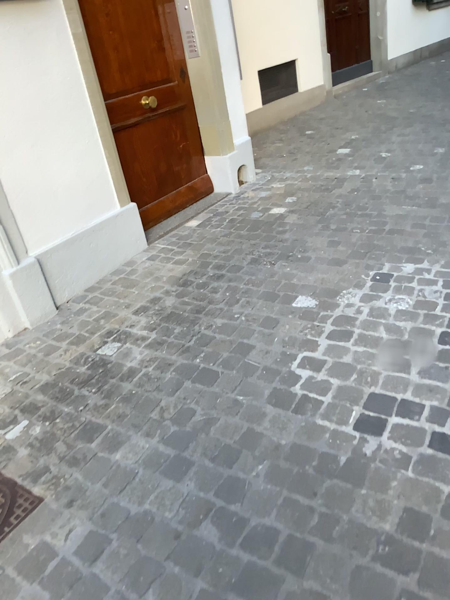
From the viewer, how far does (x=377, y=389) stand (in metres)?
1.77

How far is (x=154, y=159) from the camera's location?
3502 mm

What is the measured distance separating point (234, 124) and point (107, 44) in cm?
121

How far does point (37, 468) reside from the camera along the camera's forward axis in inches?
67.9

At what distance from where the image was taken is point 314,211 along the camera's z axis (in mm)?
3365

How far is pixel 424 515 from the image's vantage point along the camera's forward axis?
1325mm

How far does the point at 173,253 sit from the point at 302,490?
194 cm

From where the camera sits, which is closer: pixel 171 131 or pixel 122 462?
pixel 122 462

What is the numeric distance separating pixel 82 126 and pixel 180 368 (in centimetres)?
152

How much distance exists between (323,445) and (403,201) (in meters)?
2.16

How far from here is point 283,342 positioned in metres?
2.12

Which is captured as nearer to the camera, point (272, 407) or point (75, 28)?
point (272, 407)

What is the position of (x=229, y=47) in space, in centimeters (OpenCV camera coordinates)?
(4, -186, 375)

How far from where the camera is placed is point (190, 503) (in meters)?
1.48

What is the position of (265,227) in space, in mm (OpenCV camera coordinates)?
(268, -433, 3252)

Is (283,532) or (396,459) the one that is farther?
(396,459)

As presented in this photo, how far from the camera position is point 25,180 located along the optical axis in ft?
8.16

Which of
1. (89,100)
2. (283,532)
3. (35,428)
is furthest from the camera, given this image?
(89,100)

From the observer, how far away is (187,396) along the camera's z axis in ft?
6.30

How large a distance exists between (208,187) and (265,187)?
0.46 metres

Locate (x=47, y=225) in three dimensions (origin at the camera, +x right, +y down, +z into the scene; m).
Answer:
(-0.93, -0.36, 2.62)

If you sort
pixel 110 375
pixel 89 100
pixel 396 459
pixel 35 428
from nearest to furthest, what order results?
1. pixel 396 459
2. pixel 35 428
3. pixel 110 375
4. pixel 89 100

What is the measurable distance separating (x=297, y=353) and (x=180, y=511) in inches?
31.9
